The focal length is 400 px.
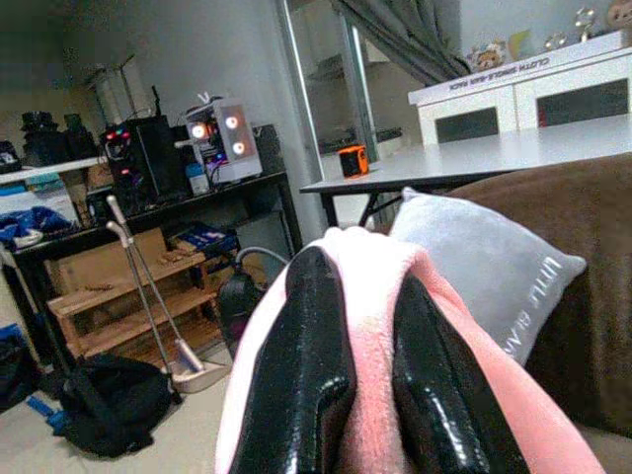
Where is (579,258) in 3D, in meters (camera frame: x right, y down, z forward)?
(0.372, 0.033, 0.565)

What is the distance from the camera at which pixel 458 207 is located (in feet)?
1.875

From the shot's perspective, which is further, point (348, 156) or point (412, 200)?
point (348, 156)

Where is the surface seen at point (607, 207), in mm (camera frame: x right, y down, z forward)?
(410, -38, 561)

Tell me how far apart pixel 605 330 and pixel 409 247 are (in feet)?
1.933

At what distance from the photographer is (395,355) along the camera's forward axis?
0.065 meters

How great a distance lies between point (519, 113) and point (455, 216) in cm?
96.6

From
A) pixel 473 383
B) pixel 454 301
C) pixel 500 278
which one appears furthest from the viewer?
pixel 500 278

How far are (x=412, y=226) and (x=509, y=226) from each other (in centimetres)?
13.0

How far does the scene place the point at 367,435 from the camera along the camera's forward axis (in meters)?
0.060

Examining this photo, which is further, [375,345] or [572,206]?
[572,206]

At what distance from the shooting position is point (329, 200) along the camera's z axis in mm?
1191

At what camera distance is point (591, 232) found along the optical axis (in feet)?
1.858

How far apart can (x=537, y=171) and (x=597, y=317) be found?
24.7cm

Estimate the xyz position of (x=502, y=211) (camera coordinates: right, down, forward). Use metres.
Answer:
(0.302, -0.037, 0.650)

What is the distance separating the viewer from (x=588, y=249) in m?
0.563

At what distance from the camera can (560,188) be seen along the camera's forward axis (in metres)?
0.612

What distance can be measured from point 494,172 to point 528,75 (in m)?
0.714

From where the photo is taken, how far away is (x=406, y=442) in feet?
0.197

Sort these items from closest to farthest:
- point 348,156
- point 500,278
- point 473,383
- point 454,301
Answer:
point 473,383
point 454,301
point 500,278
point 348,156

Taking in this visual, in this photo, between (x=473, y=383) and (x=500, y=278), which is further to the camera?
(x=500, y=278)

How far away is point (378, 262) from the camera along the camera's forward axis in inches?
3.29

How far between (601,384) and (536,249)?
204 millimetres
